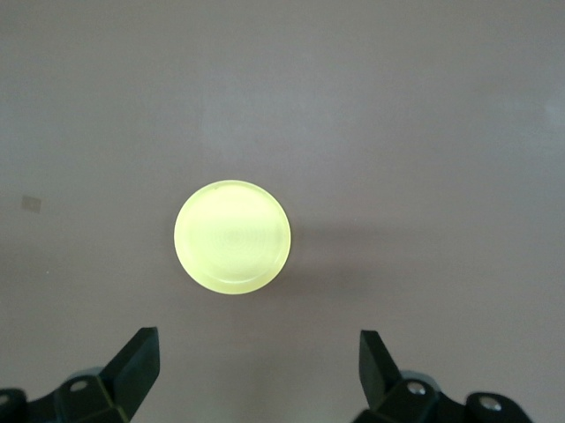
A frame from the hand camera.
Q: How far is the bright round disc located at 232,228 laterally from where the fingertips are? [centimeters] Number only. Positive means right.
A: -7.0
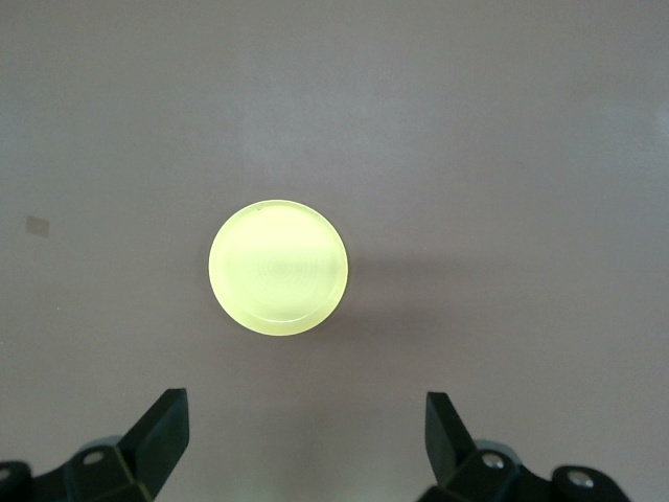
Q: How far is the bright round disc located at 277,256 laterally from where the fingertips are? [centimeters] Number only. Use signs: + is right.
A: -6.7
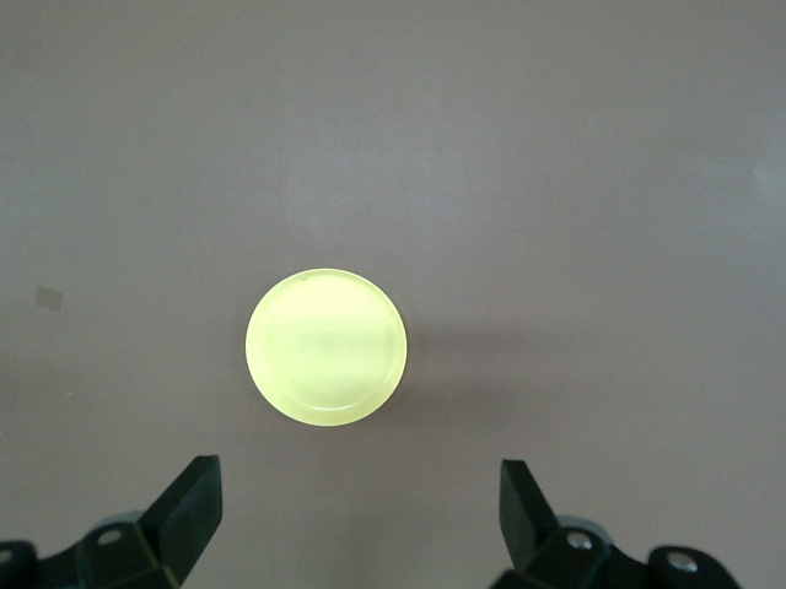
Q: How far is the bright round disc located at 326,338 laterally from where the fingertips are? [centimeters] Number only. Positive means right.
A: -6.8
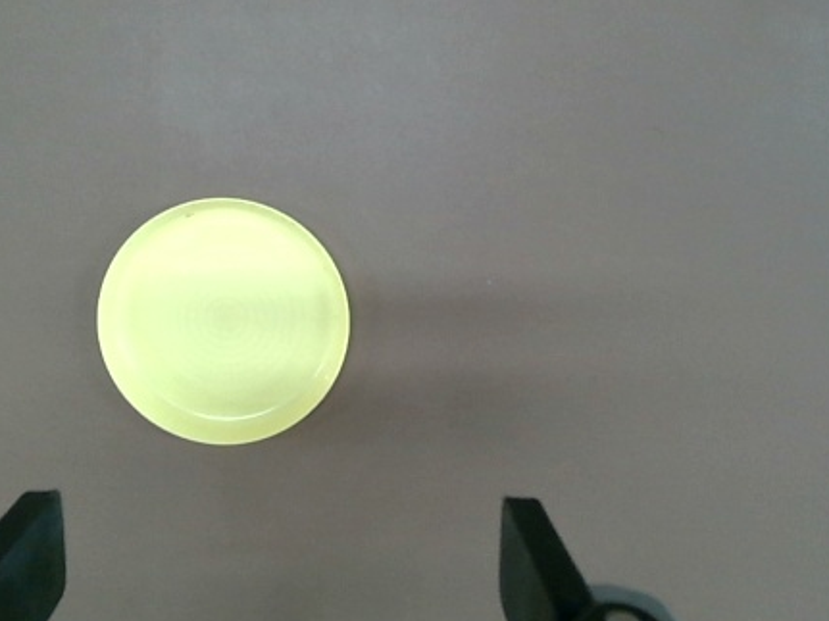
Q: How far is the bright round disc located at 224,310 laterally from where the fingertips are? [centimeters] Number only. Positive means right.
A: -7.1
